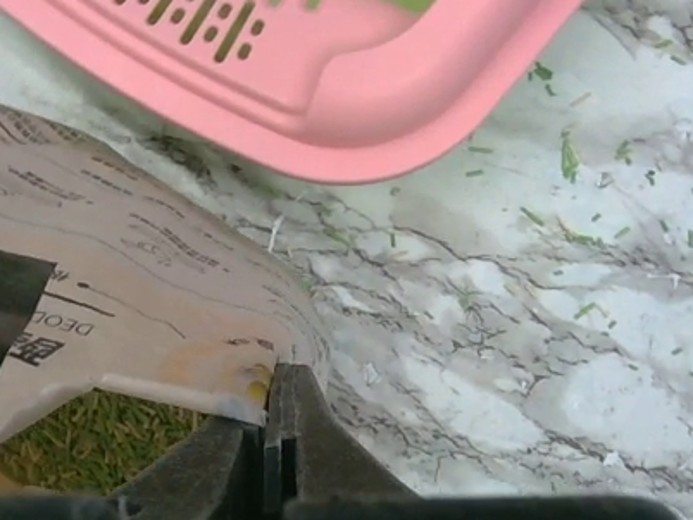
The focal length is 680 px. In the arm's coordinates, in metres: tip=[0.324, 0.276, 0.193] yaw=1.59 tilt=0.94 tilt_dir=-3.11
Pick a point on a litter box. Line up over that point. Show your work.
Litter box: at (321, 64)
Where the gripper would land: (290, 351)
Gap right in the image ≈ 0.013 m
Gap up in the image ≈ 0.099 m
Image right, in the arm's axes = (cos(yaw), sin(yaw)) = (cos(1.59), sin(1.59)) = (-0.019, 1.000)
Image up, in the arm's axes = (-sin(yaw), cos(yaw)) = (-1.000, -0.019)
Move = gap right * image right + gap up * image up = 0.013 * (-0.019, 1.000) + 0.099 * (-1.000, -0.019) = (-0.099, 0.011) m
New position = tip + move = (0.324, 0.276) + (-0.099, 0.011) = (0.225, 0.287) m
Length of the move = sqrt((-0.099)^2 + 0.011^2) = 0.100 m
Lined up before moving (within 0.02 m)? 0.100 >= 0.02, so no
